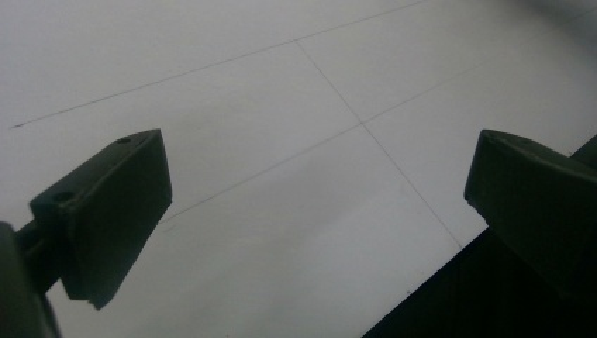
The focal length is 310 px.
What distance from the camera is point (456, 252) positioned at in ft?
0.637

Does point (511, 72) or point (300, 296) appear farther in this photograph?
point (511, 72)

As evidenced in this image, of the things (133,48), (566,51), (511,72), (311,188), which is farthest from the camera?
(566,51)

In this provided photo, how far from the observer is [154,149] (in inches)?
3.19

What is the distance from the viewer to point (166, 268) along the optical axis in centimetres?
15.6

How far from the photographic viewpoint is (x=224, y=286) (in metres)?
0.158

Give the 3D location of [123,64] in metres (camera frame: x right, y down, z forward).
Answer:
(-0.121, -0.072, 0.209)

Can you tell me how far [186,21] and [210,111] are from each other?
90 millimetres

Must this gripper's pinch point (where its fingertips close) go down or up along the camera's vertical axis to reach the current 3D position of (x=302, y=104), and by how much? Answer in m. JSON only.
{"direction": "up", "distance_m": 0.042}

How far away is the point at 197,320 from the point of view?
14.9cm

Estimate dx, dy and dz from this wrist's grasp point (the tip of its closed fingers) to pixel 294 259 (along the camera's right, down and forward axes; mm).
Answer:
(-7, 56, 64)

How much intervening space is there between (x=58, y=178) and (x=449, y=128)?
0.264 meters

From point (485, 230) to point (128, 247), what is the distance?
0.215m

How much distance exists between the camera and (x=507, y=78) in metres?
0.286

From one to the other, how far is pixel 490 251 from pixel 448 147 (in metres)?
0.079

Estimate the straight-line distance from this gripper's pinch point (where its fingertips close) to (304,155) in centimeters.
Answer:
9.7

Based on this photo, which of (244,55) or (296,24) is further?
(296,24)

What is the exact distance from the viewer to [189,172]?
0.182m

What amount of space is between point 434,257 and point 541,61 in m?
0.261

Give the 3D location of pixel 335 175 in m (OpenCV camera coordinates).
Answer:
(0.025, 0.004, 0.202)

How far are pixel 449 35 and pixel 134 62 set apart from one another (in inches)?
11.14

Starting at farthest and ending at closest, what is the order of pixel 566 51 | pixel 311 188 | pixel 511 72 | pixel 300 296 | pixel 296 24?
pixel 566 51 → pixel 511 72 → pixel 296 24 → pixel 311 188 → pixel 300 296

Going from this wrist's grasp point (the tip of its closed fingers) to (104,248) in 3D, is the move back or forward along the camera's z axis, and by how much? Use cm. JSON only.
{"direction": "back", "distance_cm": 4.5}

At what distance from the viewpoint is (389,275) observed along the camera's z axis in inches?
7.03

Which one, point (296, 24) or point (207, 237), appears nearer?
point (207, 237)

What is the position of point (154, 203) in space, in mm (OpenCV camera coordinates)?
(-39, 9, 82)

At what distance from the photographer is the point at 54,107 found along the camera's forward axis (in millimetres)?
184
